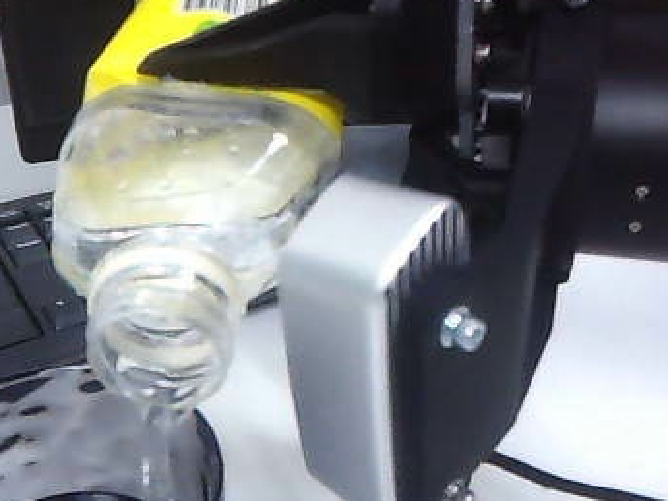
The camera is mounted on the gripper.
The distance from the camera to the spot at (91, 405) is 22 centimetres.
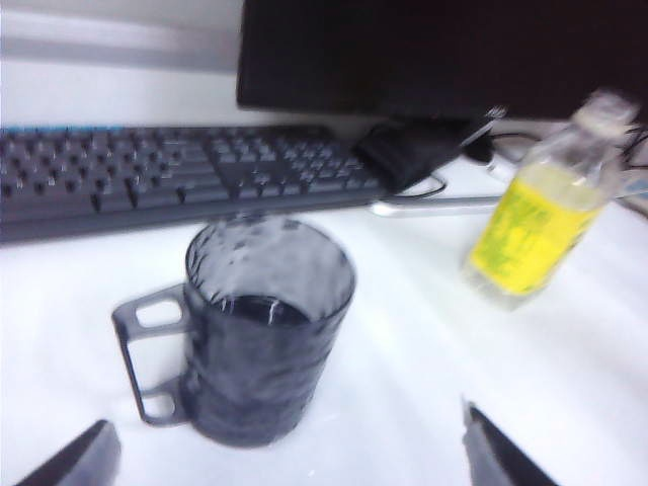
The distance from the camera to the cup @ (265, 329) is 18 centimetres.
